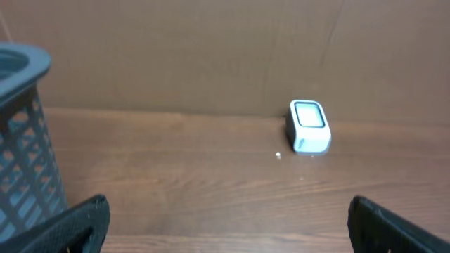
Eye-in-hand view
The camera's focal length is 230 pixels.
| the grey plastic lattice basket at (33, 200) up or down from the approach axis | Down. |
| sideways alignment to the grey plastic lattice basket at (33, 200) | Left: 215 mm. |
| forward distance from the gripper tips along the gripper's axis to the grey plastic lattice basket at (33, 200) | 120 mm. |
